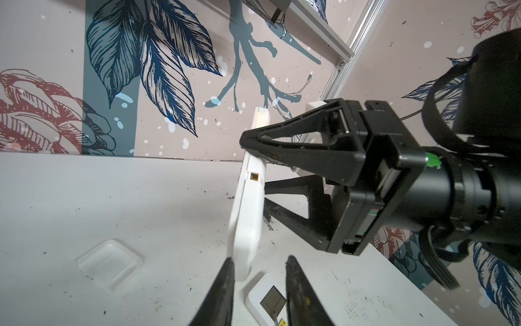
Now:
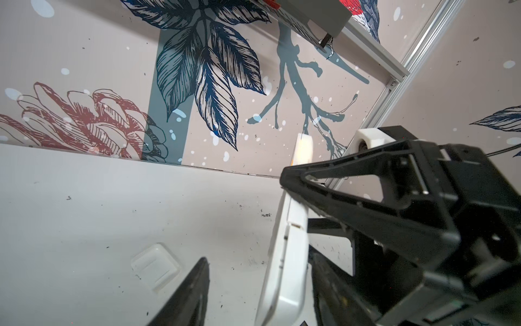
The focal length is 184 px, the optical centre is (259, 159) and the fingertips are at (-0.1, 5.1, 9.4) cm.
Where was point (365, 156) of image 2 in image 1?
[308, 116]
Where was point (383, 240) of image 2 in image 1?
[319, 170]
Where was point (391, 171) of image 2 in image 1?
[328, 124]
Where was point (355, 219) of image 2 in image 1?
[299, 159]
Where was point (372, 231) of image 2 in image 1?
[311, 165]
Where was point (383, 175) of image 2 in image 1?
[323, 130]
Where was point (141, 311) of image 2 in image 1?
[97, 311]
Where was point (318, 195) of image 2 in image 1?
[272, 147]
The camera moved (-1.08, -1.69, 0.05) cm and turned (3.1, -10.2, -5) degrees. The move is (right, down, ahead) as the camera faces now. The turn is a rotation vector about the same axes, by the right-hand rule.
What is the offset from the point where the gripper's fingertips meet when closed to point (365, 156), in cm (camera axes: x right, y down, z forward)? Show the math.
In image 1: (308, 116)
Lens distortion: small
With the camera's turn undone = (308, 116) rotated by (-3.1, 10.2, 5) degrees = (348, 130)
Shift in y = 130 - 156 = -26 px
Pixels from centre = 130 - 159 = -29 px
Depth = (focal length × move down - pixels from centre × move ahead) / shift = (184 × (-1.69) - (-29) × 0.05) / (-26) = (-310.96 - (-1.45)) / (-26) = -309.51 / (-26) = 11.9 cm
Right of the camera = (x - centre x) × depth / focal length = (365 - 259) × 11.9 / 184 = 6.9 cm
Down from the camera = (y - centre y) × depth / focal length = (156 - 159) × 11.9 / 184 = -0.2 cm
Offset = (right, down, depth) - fingertips = (6.9, -0.2, 11.9) - (-0.1, 5.1, 9.4) = (7.0, -5.3, 2.5) cm
Between the fingers? no
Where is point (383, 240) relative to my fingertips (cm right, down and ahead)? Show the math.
In image 1: (319, 170)
Lens distortion: small, but non-square pixels can throw off triangulation
Depth ≈ 8.3 cm
Right of the camera ≈ 5.6 cm
Down from the camera ≈ 3.4 cm
Offset = (right, down, depth) - fingertips = (5.6, 3.4, 8.3) - (-0.1, 5.1, 9.4) = (5.7, -1.7, -1.1) cm
Between the fingers? no
